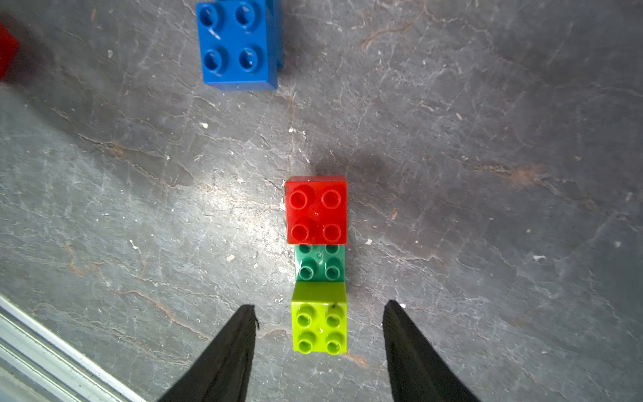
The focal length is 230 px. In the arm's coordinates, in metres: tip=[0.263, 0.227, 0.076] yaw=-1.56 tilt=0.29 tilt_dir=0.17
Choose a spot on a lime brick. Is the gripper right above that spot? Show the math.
Lime brick: pixel (318, 319)
Spot straight below the gripper: (321, 268)
Offset right in the picture ≈ -0.001 m
Offset up in the picture ≈ -0.020 m
Picture right, in the arm's axes = (cos(yaw), sin(yaw)) = (cos(-1.56), sin(-1.56)) = (0.011, -1.000)
Picture up, in the arm's axes = (-sin(yaw), cos(yaw)) = (1.000, 0.011)
Move = offset right · picture right + offset up · picture up = -0.001 · (0.011, -1.000) + (-0.020) · (1.000, 0.011) = (-0.020, 0.001) m
New position = tip + move = (0.263, 0.227) + (-0.020, 0.001) = (0.243, 0.228) m
Length of the move = √((-0.020)² + 0.001²) = 0.02002 m
Lined up (within 0.02 m)? 0.02002 ≥ 0.02, so no
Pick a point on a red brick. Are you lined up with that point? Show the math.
Red brick: pixel (315, 208)
Spot straight below the gripper: (321, 268)
Offset right in the picture ≈ -0.003 m
Offset up in the picture ≈ 0.041 m
Picture right, in the arm's axes = (cos(yaw), sin(yaw)) = (cos(-1.56), sin(-1.56)) = (0.011, -1.000)
Picture up, in the arm's axes = (-sin(yaw), cos(yaw)) = (1.000, 0.011)
Move = offset right · picture right + offset up · picture up = -0.003 · (0.011, -1.000) + 0.041 · (1.000, 0.011) = (0.041, 0.003) m
New position = tip + move = (0.263, 0.227) + (0.041, 0.003) = (0.304, 0.230) m
Length of the move = √(0.041² + 0.003²) = 0.041 m
Lined up (within 0.02 m)? 0.041 ≥ 0.02, so no
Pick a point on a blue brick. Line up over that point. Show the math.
Blue brick: pixel (240, 46)
Spot straight below the gripper: (321, 268)
Offset right in the picture ≈ -0.037 m
Offset up in the picture ≈ 0.110 m
Picture right, in the arm's axes = (cos(yaw), sin(yaw)) = (cos(-1.56), sin(-1.56)) = (0.011, -1.000)
Picture up, in the arm's axes = (-sin(yaw), cos(yaw)) = (1.000, 0.011)
Move = offset right · picture right + offset up · picture up = -0.037 · (0.011, -1.000) + 0.110 · (1.000, 0.011) = (0.110, 0.038) m
New position = tip + move = (0.263, 0.227) + (0.110, 0.038) = (0.373, 0.265) m
Length of the move = √(0.110² + 0.038²) = 0.116 m
Already lined up (within 0.02 m)? 0.116 ≥ 0.02, so no
